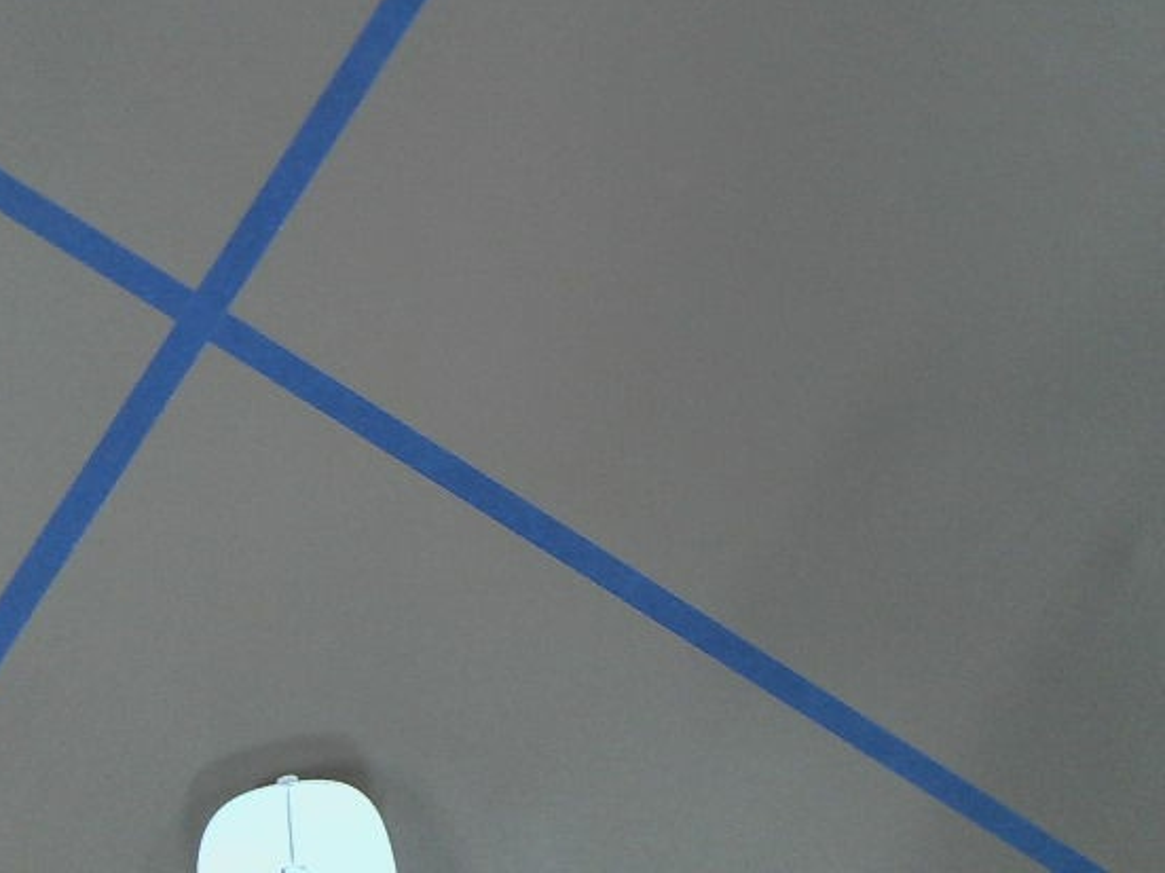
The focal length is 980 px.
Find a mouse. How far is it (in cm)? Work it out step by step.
Pixel: (299, 825)
Edge pixels: (208, 823), (383, 823)
Size in the image = 383 - 208 = 175 px
True size: about 5.1 cm
Distance from the camera = focal length * true size / size in the image = 980 * 5.1 / 175 = 28.6 cm
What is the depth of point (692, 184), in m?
0.294
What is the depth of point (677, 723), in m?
0.311
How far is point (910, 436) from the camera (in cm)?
30.9
